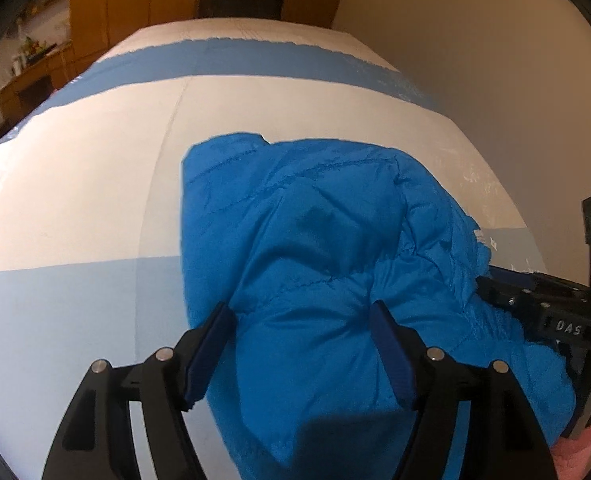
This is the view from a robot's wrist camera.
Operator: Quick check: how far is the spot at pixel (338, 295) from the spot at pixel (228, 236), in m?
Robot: 0.062 metres
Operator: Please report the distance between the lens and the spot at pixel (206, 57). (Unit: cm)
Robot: 37.8 centimetres
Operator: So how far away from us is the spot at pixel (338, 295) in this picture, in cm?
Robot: 11.5 centimetres
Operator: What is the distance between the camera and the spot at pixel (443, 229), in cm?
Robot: 13.7 centimetres
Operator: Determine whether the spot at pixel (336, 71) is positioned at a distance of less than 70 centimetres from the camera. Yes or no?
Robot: yes
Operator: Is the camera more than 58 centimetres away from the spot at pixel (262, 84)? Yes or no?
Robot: no
